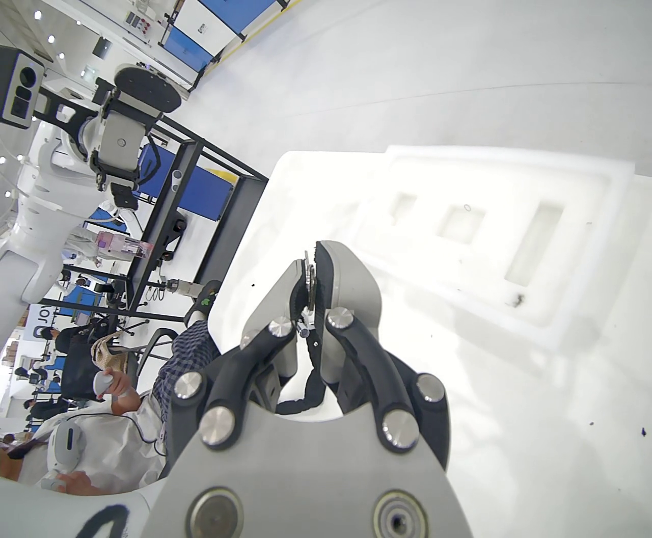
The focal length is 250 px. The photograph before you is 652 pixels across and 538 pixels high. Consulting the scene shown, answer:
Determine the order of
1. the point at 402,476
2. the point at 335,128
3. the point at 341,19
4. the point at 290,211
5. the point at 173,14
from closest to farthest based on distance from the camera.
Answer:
the point at 402,476
the point at 290,211
the point at 335,128
the point at 341,19
the point at 173,14

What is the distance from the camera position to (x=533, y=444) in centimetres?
22.9

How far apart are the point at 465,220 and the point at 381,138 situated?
113.5 cm

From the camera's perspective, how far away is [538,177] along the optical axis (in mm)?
267

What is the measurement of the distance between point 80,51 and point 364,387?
23.636 ft

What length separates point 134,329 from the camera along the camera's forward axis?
318.0cm

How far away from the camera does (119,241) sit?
0.989 metres

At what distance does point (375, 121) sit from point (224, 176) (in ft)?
5.531

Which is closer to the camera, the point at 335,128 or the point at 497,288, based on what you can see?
the point at 497,288

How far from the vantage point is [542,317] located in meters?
0.231

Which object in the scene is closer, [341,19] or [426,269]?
[426,269]

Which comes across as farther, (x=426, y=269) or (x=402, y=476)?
(x=426, y=269)

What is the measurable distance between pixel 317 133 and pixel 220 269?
1118 mm

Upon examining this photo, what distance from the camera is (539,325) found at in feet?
0.754

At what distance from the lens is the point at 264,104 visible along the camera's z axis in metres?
2.430

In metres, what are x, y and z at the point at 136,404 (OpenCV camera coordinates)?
(-0.658, 0.529, 0.839)

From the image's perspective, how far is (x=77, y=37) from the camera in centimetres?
392.0

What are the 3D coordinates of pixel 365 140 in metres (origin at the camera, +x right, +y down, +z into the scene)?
(0.264, -0.660, 1.352)

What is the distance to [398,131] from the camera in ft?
3.993

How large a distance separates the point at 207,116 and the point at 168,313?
308.5 centimetres

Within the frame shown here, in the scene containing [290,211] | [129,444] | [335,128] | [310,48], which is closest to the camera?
[290,211]

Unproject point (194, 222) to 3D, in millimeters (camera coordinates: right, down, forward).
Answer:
(-1524, -434, 2970)

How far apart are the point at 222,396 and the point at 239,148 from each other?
2856 millimetres
